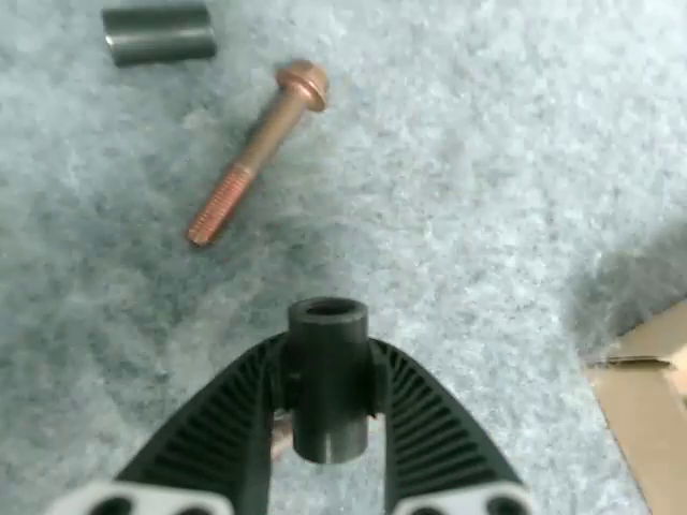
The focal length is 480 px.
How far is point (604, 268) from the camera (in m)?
0.194
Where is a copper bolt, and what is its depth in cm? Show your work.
Pixel: (302, 81)
Opposite edges: (225, 222), (315, 65)
Size in pixels = sqrt((315 - 225)^2 + (222 - 65)^2) = 181 px
True size: about 6.2 cm
Depth = focal length * true size / size in pixels = 480 * 6.2 / 181 = 16.4 cm
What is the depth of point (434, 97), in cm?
19.0
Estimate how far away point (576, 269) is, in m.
0.190
